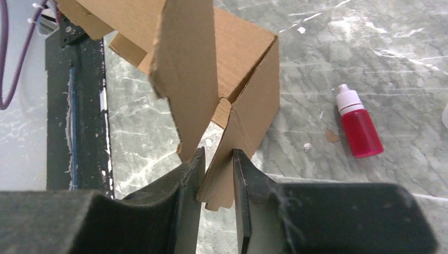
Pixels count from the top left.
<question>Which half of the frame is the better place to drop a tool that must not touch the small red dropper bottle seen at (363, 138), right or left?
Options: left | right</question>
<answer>left</answer>
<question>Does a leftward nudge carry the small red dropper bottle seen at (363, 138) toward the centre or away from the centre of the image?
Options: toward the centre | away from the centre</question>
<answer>toward the centre</answer>
